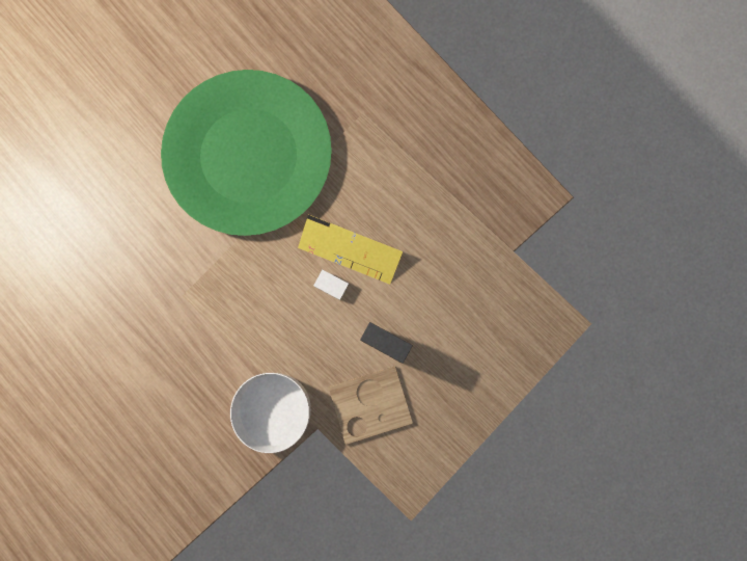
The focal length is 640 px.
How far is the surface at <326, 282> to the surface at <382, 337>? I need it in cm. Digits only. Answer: 13.9
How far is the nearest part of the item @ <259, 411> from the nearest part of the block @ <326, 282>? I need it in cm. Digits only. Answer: 13.7
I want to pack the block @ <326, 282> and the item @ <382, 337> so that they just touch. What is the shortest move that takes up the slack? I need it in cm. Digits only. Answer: 5.9
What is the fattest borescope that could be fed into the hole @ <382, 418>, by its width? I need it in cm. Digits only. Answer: 1.2
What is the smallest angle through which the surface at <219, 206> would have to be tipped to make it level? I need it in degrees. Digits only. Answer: 19
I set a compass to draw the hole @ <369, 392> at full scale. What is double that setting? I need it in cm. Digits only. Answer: 4.0
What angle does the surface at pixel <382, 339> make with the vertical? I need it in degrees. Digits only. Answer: 90
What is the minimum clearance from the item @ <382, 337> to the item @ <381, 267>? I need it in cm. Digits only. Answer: 6.9
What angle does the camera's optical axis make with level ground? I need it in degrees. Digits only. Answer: 84
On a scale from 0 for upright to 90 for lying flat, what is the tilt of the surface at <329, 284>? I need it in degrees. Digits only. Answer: 90
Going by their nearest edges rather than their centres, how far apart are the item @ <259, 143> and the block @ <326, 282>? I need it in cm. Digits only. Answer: 8.8
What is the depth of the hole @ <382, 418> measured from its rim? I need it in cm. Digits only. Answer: 0.3
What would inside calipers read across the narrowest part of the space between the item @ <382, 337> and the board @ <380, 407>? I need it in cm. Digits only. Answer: 0.8
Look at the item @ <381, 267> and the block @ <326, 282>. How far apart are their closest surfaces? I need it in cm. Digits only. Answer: 1.9
